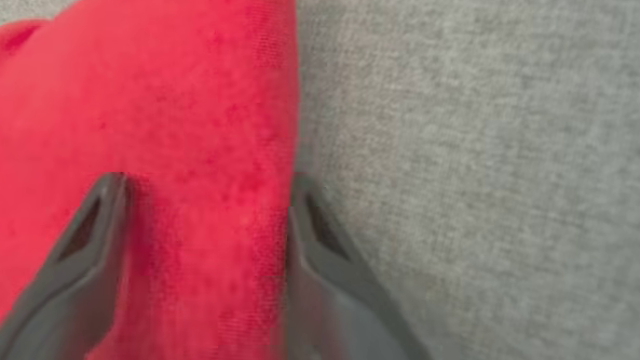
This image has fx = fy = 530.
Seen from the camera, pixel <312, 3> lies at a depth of 4.6 inches.
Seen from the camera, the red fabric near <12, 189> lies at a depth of 4.5 inches.
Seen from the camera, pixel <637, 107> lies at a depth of 3.7 inches.
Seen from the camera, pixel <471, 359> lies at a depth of 3.9 inches.
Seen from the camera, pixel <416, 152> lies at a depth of 4.1 inches.
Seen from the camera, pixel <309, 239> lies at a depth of 3.6 inches.
